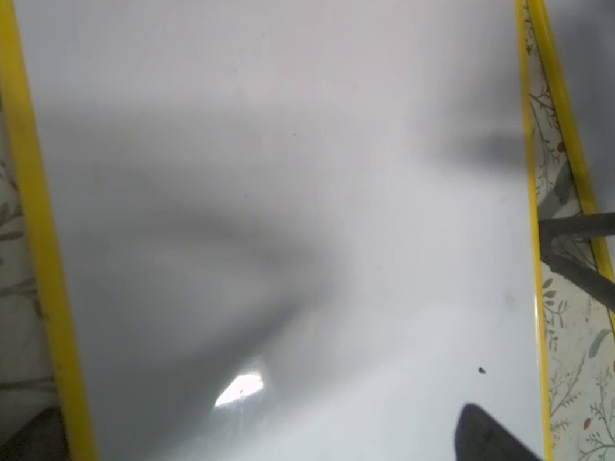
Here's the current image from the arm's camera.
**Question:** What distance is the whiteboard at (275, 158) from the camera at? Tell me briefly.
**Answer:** Estimated at 12.2 cm.

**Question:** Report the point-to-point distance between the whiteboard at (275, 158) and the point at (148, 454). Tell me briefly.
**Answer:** Estimated: 8.7 cm.

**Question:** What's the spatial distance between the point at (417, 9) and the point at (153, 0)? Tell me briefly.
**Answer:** About 10.4 cm, straight-line.

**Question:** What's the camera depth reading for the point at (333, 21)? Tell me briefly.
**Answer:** Around 13.2 cm.

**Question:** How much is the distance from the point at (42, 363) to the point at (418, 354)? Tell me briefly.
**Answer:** 13.3 cm or so.

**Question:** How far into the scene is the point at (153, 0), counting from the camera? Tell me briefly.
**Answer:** Around 9.7 cm.

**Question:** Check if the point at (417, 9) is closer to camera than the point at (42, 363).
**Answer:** no

